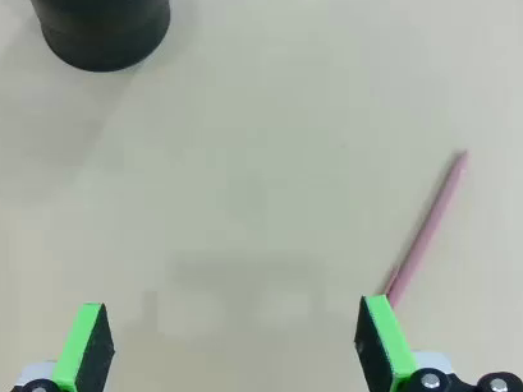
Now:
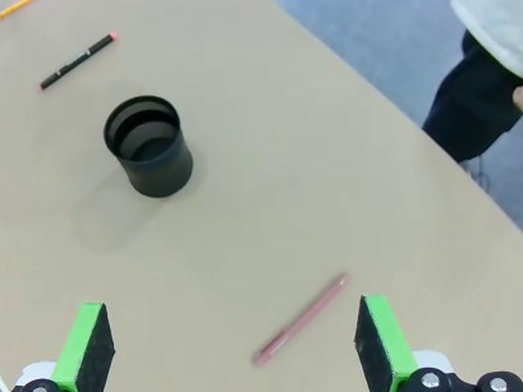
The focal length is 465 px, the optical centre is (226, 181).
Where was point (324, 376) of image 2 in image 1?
[463, 320]
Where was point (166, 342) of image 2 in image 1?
[210, 345]
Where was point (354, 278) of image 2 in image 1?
[473, 160]
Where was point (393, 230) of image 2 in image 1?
[498, 80]
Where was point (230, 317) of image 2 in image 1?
[312, 267]
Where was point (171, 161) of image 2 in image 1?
out of view
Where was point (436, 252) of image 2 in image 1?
out of view
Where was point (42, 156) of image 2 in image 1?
out of view
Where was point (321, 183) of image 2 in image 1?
[392, 13]
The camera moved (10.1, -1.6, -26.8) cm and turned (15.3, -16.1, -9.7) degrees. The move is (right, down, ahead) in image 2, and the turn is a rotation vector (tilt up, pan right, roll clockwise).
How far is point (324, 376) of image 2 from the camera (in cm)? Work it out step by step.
Match in image 1: (463, 320)
Lens distortion: too large to triangulate
Depth: about 45.9 cm
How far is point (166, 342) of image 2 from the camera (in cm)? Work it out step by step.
Match in image 1: (210, 345)
Lens distortion: too large to triangulate
Depth: about 48.6 cm
